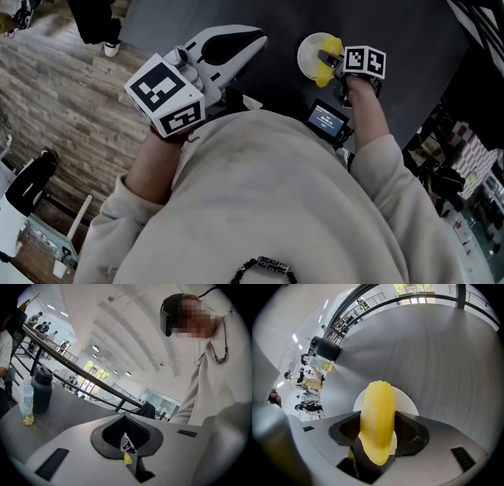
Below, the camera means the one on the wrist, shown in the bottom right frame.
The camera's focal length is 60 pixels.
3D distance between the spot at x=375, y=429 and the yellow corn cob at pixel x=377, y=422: 1.0cm
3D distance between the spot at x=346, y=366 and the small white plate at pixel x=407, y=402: 26.5cm
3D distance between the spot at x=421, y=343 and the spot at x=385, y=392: 14.0cm
